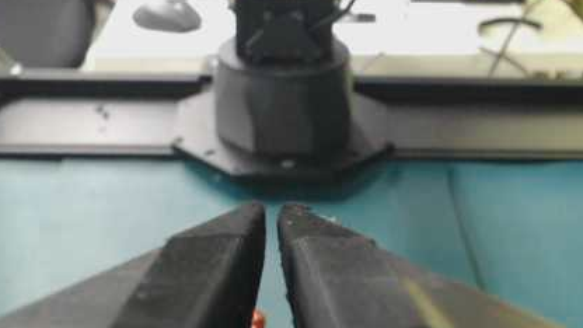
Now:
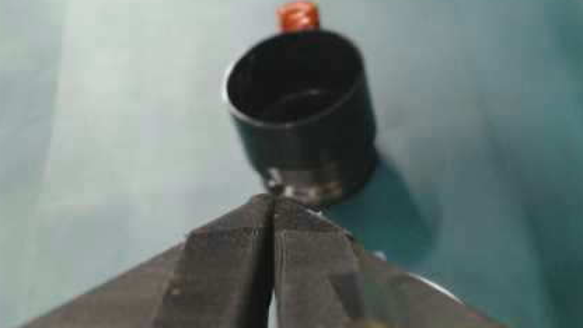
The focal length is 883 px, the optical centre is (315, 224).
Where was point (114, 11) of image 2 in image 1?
[67, 276]
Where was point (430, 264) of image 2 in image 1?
out of view
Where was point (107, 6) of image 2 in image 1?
[61, 269]
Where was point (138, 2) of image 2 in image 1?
[92, 272]
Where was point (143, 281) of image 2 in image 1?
on the gripper
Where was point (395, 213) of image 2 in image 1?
out of view
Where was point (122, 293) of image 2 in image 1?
on the gripper
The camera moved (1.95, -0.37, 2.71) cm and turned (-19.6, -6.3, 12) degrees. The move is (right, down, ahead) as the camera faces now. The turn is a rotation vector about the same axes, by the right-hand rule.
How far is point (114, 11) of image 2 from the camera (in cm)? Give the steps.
In image 1: (67, 276)
Lens distortion: small
With the camera's turn undone = (67, 276) rotated by (19.6, 6.3, -12) degrees = (148, 13)
Disparity in x = 148 - 114 = 34 px
Pixels from centre = 148 - 315 = -167 px
Depth = (focal length * move right - pixels from centre * move ahead) / disparity = (883 * 1.95 - (-167) * 2.71) / 34 = (1721.85 - (-452.57)) / 34 = 2174.42 / 34 = 64.0 cm
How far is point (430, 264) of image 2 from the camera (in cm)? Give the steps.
In image 1: out of view, so can't triangulate
Depth by eye: about 42.5 cm
